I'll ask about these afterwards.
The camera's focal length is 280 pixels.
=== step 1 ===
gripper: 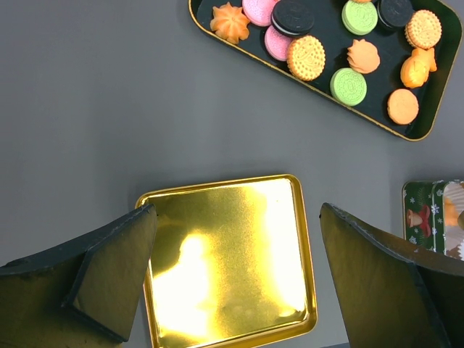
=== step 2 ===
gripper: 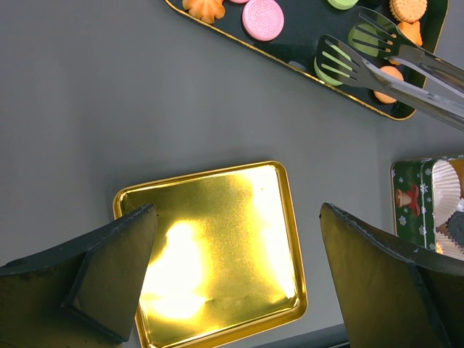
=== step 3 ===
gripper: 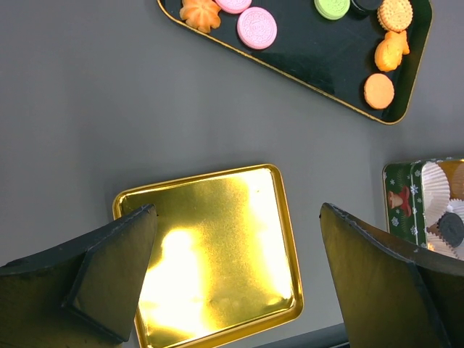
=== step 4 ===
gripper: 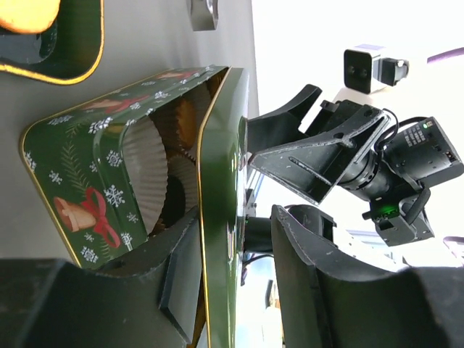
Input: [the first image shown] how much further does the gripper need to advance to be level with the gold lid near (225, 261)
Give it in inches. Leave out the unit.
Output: 1.6
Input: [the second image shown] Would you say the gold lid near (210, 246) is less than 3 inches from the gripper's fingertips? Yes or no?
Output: no
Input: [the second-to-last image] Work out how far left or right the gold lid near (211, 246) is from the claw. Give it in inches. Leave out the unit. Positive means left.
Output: +1.1
